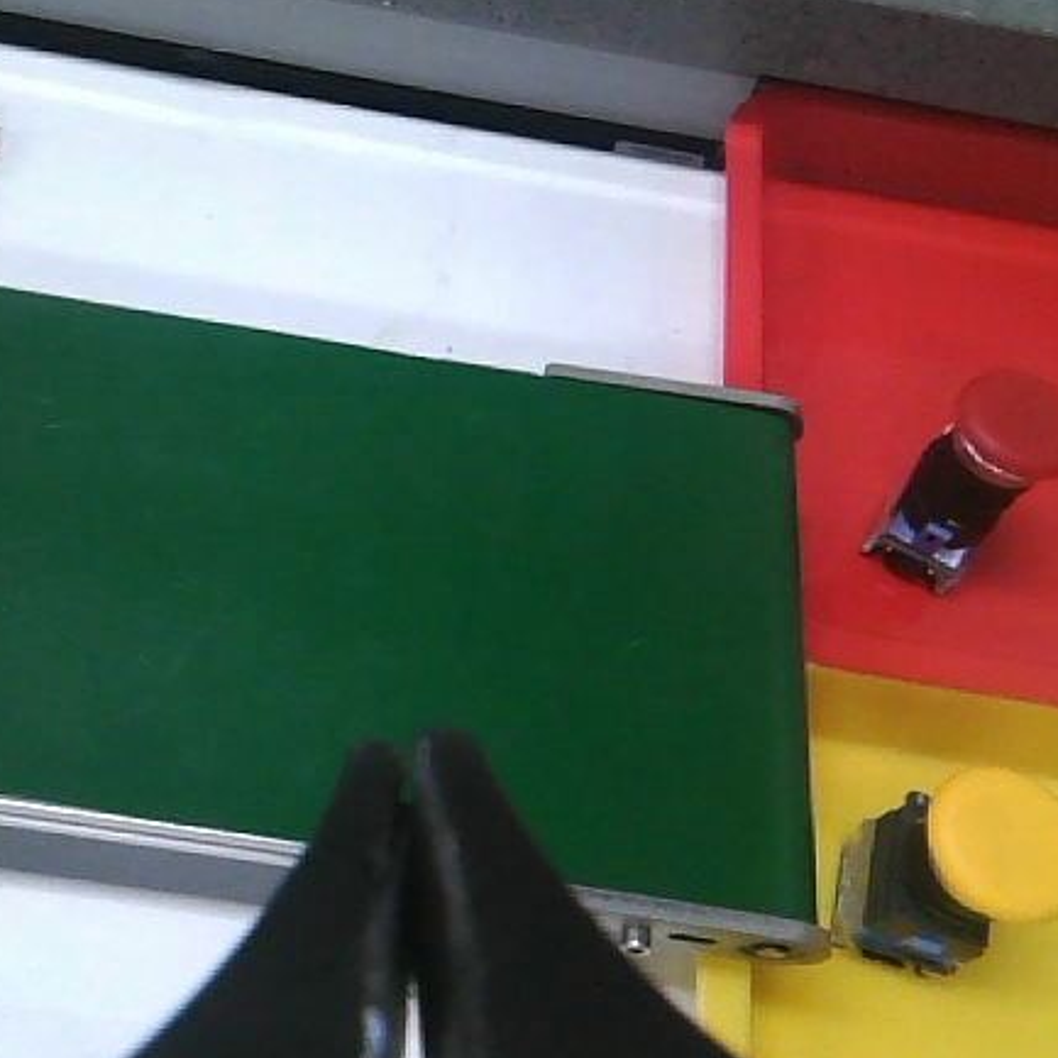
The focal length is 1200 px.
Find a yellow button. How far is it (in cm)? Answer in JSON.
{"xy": [1007, 849], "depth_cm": 29.1}
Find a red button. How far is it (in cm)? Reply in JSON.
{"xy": [1017, 421], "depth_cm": 35.8}
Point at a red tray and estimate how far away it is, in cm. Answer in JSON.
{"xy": [919, 250], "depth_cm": 49.5}
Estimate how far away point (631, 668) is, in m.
0.315
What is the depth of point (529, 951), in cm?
7.6
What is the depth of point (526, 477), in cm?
34.0
